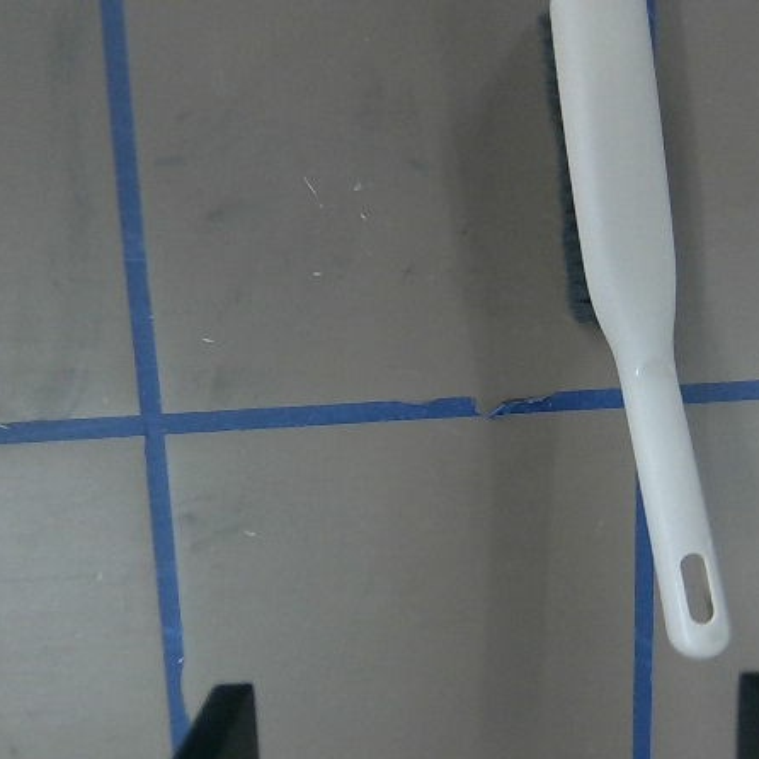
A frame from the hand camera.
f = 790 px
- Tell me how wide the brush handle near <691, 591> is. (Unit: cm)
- about 2.2 centimeters
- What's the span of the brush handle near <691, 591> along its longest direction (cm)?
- about 11.9 centimeters
